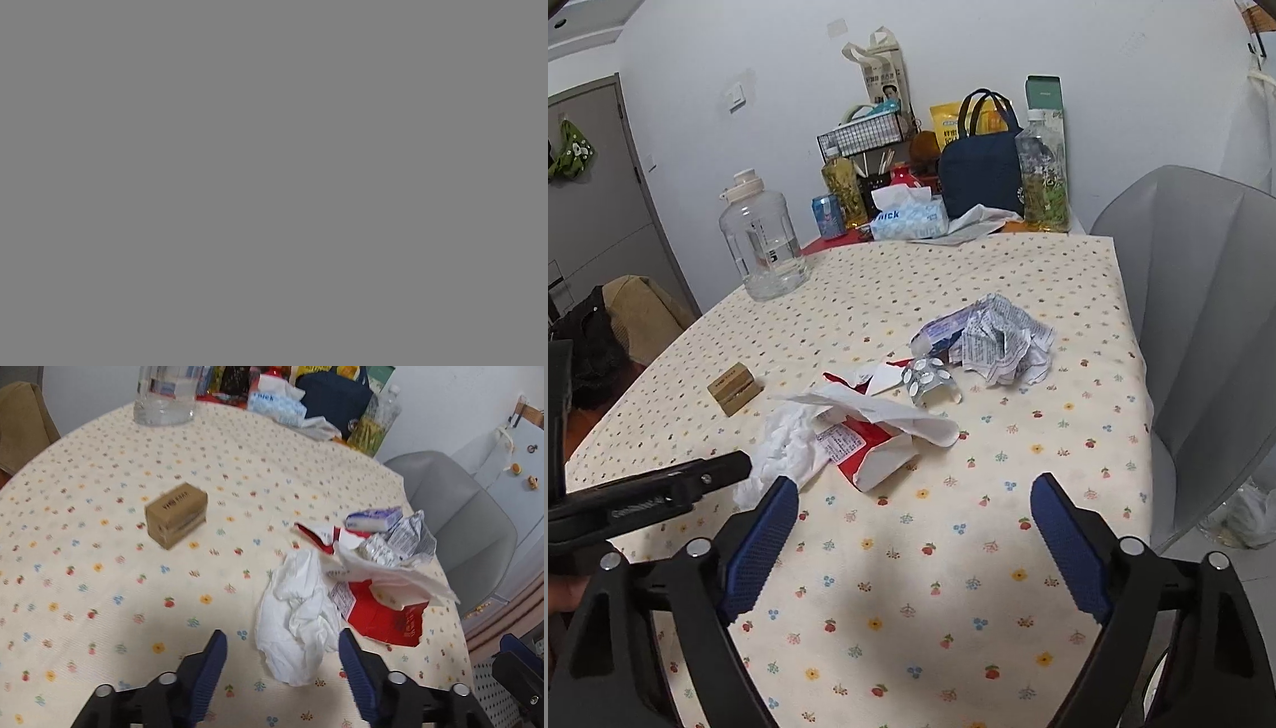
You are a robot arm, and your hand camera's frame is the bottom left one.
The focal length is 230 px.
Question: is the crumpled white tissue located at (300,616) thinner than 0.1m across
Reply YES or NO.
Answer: YES

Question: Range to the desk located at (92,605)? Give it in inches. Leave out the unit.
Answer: 4.5

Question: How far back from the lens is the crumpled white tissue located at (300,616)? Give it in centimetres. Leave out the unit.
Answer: 14.9

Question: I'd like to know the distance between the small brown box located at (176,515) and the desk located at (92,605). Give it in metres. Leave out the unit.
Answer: 0.087

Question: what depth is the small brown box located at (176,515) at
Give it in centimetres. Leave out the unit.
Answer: 14.8

